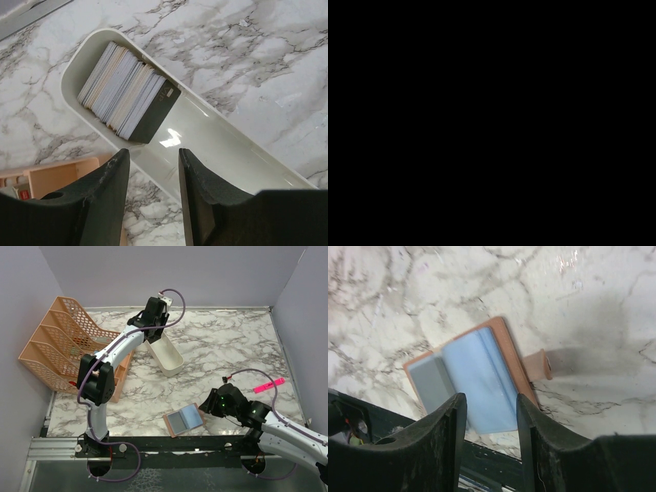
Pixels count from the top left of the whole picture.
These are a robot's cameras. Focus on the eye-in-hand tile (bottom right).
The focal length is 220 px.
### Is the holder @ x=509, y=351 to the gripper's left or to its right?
right

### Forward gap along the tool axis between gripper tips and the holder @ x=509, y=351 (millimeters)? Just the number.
51

